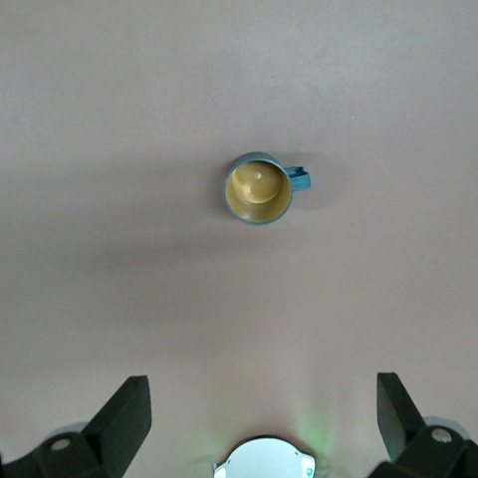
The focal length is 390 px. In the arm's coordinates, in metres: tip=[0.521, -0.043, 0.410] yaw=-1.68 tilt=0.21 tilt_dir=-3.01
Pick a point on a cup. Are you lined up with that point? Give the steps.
Cup: pixel (259, 189)
Spot straight below the gripper: (263, 194)
Offset right in the image ≈ -0.006 m
Offset up in the image ≈ 0.007 m
Image right, in the arm's axes = (cos(yaw), sin(yaw)) = (cos(-1.68), sin(-1.68)) = (-0.109, -0.994)
Image up, in the arm's axes = (-sin(yaw), cos(yaw)) = (0.994, -0.109)
Move = offset right · image right + offset up · image up = -0.006 · (-0.109, -0.994) + 0.007 · (0.994, -0.109) = (0.008, 0.005) m
New position = tip + move = (0.521, -0.043) + (0.008, 0.005) = (0.529, -0.038) m
Length of the move = √(0.008² + 0.005²) = 0.009 m
Lined up (within 0.02 m)? 0.009 < 0.02, so yes
